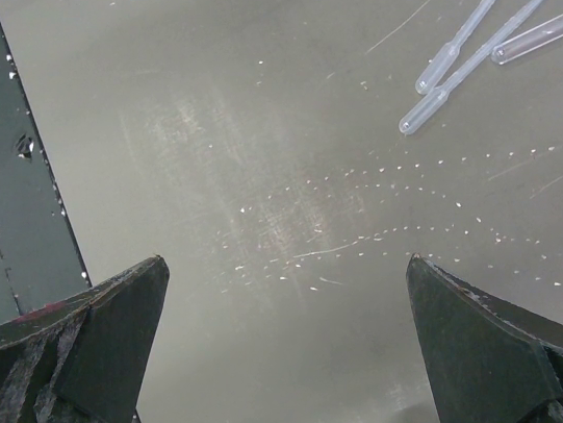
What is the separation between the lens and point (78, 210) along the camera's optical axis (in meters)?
0.33

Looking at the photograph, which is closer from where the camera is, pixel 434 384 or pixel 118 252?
pixel 434 384

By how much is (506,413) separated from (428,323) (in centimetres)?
4.6

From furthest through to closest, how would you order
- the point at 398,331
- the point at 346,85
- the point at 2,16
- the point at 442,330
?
the point at 2,16, the point at 346,85, the point at 398,331, the point at 442,330

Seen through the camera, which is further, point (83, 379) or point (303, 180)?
point (303, 180)

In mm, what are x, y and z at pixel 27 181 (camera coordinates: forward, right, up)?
(338, -207, 24)

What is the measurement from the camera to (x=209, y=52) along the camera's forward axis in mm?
317

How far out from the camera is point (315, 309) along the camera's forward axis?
0.28 m

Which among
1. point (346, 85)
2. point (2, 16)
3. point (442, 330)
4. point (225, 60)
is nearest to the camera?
point (442, 330)

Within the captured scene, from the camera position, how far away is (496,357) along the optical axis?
8.4cm

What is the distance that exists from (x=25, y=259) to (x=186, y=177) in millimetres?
149

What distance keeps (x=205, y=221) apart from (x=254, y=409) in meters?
0.14

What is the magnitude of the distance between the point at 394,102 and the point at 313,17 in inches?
3.53

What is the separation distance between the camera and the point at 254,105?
304 mm

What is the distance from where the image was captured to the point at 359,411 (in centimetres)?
26.6

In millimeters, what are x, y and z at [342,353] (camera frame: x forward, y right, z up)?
(272, 41, -96)

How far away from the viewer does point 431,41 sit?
280 mm

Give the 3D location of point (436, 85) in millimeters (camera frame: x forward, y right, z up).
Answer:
(275, 106, 86)

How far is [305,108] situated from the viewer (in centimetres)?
29.5

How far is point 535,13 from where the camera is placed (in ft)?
0.87

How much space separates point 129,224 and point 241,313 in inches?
4.38

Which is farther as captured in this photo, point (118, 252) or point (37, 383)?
point (118, 252)

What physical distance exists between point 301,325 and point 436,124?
166 mm
